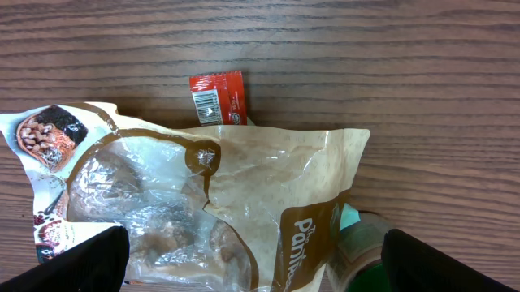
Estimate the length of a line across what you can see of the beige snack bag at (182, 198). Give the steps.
Real span: about 19.9 cm
Edge pixels: (31, 183), (340, 214)
Apparent span = sqrt((340 - 31)^2 + (214 - 183)^2) = 311 px
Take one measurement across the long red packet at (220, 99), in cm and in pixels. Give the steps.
Real span: about 3.1 cm
Edge pixels: (195, 103), (243, 97)
Apparent span = sqrt((243 - 195)^2 + (103 - 97)^2) = 48 px
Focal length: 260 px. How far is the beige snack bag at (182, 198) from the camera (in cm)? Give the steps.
Distance = focal length * real span / apparent span = 260 * 19.9 / 311 = 16.6 cm
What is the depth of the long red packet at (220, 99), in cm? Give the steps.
Distance = focal length * real span / apparent span = 260 * 3.1 / 48 = 16.8 cm
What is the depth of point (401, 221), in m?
0.224
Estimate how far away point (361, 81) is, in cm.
19.3
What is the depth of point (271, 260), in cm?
15.7
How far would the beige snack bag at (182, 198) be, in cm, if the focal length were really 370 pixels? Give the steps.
Distance = focal length * real span / apparent span = 370 * 19.9 / 311 = 23.7 cm
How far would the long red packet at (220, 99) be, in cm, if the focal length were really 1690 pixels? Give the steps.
Distance = focal length * real span / apparent span = 1690 * 3.1 / 48 = 109.1 cm
